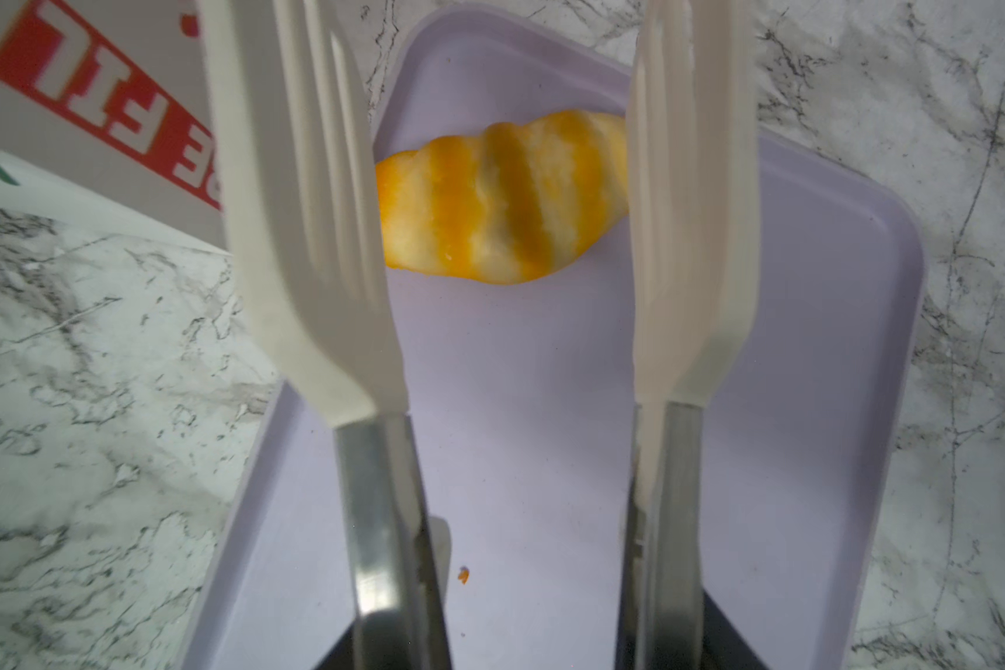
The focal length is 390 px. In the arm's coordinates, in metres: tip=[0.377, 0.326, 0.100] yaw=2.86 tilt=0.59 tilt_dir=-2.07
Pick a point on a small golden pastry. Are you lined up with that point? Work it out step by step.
Small golden pastry: pixel (496, 202)
Where the gripper would land: (514, 479)
Offset right in the picture ≈ -0.010 m
Offset up in the picture ≈ 0.101 m
Picture right, in the arm's axes = (cos(yaw), sin(yaw)) = (cos(2.86), sin(2.86)) = (-0.961, 0.278)
Picture up, in the arm's axes = (-sin(yaw), cos(yaw)) = (-0.278, -0.961)
Move = offset right * picture right + offset up * picture up = -0.010 * (-0.961, 0.278) + 0.101 * (-0.278, -0.961) = (-0.018, -0.100) m
Target = tip + move = (0.377, 0.326) + (-0.018, -0.100) = (0.359, 0.226) m
Length of the move = sqrt((-0.018)^2 + (-0.100)^2) = 0.102 m
Lined up (within 0.02 m)? 0.102 >= 0.02, so no
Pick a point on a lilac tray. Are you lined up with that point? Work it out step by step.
Lilac tray: pixel (515, 356)
Where the gripper would land: (514, 479)
Offset right in the picture ≈ 0.000 m
Offset up in the picture ≈ 0.051 m
Picture right, in the arm's axes = (cos(yaw), sin(yaw)) = (cos(2.86), sin(2.86)) = (-0.961, 0.278)
Picture up, in the arm's axes = (-sin(yaw), cos(yaw)) = (-0.278, -0.961)
Move = offset right * picture right + offset up * picture up = 0.000 * (-0.961, 0.278) + 0.051 * (-0.278, -0.961) = (-0.014, -0.049) m
Target = tip + move = (0.377, 0.326) + (-0.014, -0.049) = (0.363, 0.277) m
Length of the move = sqrt((-0.014)^2 + (-0.049)^2) = 0.051 m
Lined up (within 0.02 m)? 0.051 >= 0.02, so no
